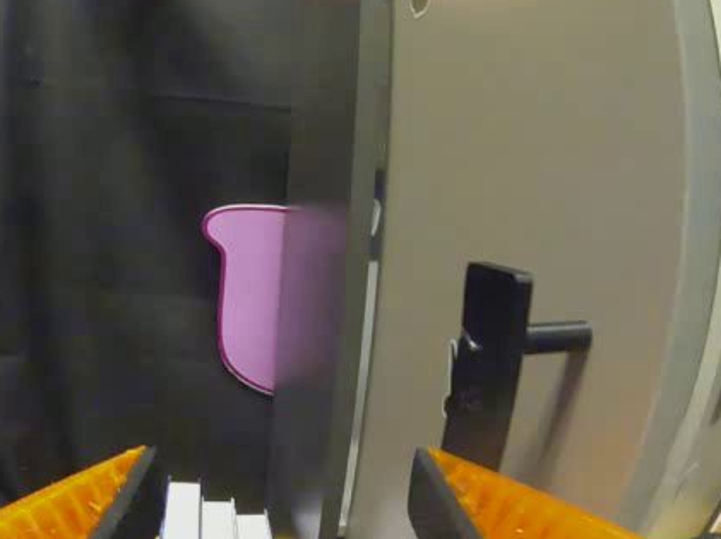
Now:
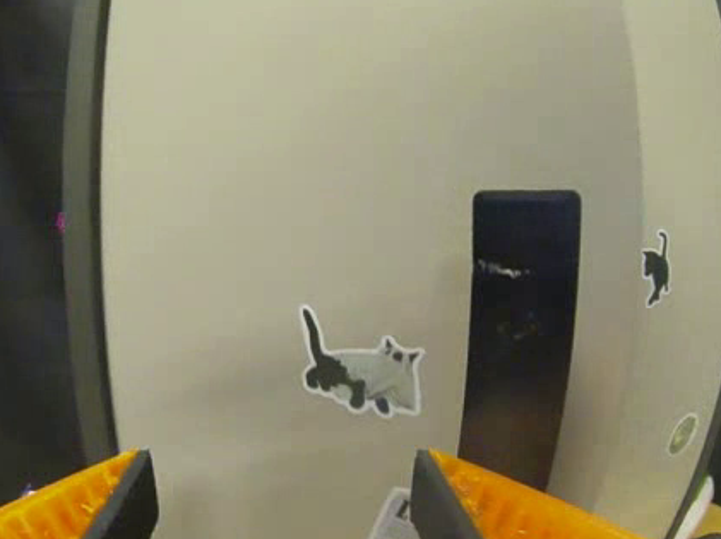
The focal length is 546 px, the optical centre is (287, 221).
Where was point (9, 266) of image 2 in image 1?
[147, 264]
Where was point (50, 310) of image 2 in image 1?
[184, 308]
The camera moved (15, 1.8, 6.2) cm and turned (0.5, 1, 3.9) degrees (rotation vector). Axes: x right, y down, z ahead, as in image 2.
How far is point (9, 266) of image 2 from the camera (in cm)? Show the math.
Match in image 1: (147, 264)
Lens distortion: too large to triangulate
Depth ≈ 58.5 cm
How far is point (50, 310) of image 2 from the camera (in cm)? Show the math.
Match in image 1: (184, 308)
Lens distortion: too large to triangulate
Depth ≈ 59.8 cm
